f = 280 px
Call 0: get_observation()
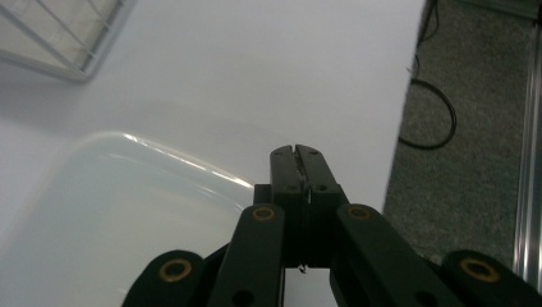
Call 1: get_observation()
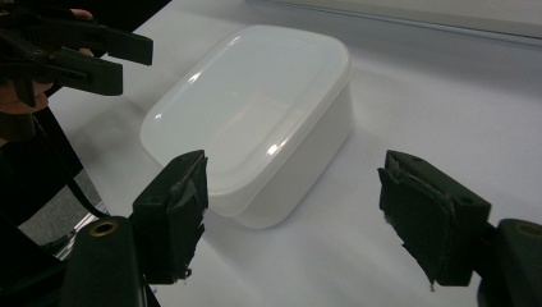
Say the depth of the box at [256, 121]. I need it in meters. 0.155 m.
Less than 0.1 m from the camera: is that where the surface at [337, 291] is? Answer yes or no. No.
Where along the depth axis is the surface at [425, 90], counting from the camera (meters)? 0.204 m.
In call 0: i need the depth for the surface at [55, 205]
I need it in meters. 0.189 m.
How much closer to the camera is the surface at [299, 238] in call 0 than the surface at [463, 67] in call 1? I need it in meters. 0.122 m.
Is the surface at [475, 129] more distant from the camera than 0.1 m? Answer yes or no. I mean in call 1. Yes.
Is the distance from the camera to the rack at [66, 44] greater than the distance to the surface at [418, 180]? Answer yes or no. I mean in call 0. No.
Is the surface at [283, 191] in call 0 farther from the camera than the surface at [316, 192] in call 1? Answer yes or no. No.
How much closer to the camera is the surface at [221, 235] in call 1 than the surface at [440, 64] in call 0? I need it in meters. 0.853 m.
